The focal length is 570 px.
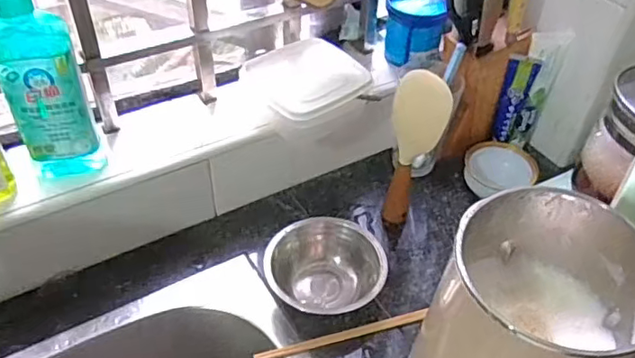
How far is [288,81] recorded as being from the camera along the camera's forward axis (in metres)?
0.722

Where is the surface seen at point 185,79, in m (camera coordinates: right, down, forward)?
(-0.186, -0.139, 0.813)

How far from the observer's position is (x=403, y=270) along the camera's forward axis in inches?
27.41

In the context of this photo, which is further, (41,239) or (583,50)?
(583,50)

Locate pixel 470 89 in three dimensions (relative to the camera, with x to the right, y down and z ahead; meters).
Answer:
(0.208, -0.120, 0.772)

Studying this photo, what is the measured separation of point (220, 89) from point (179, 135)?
8.0 cm

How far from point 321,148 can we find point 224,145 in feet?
0.413

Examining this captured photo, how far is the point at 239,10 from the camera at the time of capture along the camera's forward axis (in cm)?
86.7

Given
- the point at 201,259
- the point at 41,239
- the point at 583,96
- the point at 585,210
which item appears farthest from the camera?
the point at 583,96

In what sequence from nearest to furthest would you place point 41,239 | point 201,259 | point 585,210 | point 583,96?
point 585,210
point 41,239
point 201,259
point 583,96

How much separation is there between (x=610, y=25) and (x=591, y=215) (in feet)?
1.176

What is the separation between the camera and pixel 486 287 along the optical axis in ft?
1.688

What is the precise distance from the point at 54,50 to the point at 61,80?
29 millimetres

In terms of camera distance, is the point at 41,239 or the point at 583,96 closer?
the point at 41,239

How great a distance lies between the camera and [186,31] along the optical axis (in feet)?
2.272

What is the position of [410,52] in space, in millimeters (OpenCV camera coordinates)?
(131, -177, 805)

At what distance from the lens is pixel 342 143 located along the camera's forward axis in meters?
0.758

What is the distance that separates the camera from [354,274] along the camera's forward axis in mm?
672

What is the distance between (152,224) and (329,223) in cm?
23.6

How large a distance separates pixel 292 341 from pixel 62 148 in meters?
0.322

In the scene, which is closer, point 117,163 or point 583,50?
point 117,163

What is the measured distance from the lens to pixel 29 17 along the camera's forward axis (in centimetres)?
53.7

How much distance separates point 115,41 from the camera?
0.652 meters
